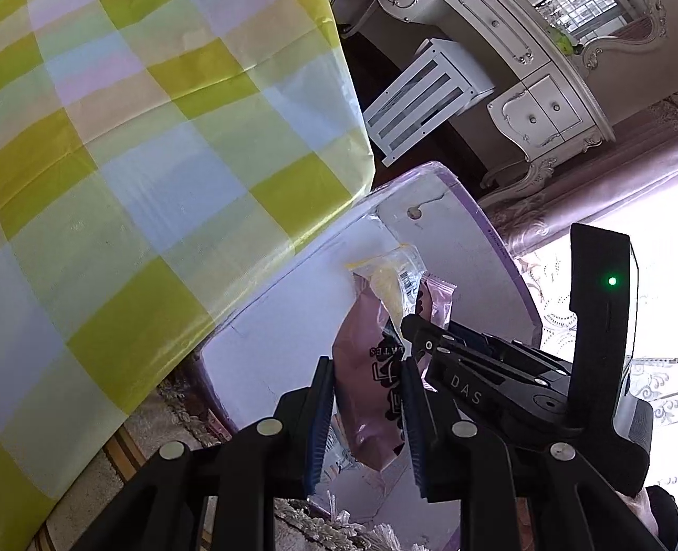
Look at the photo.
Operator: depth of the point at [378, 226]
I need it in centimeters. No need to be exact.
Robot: roughly 40 centimeters
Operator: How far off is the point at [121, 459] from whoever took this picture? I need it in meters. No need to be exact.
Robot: roughly 0.09 meters
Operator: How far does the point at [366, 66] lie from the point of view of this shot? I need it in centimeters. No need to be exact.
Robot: roughly 148 centimeters
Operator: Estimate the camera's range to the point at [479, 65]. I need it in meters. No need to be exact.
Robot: roughly 0.97 meters
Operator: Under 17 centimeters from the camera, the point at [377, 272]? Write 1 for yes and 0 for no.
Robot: 0
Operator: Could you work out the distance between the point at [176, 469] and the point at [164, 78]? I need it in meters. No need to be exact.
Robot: roughly 0.20 meters
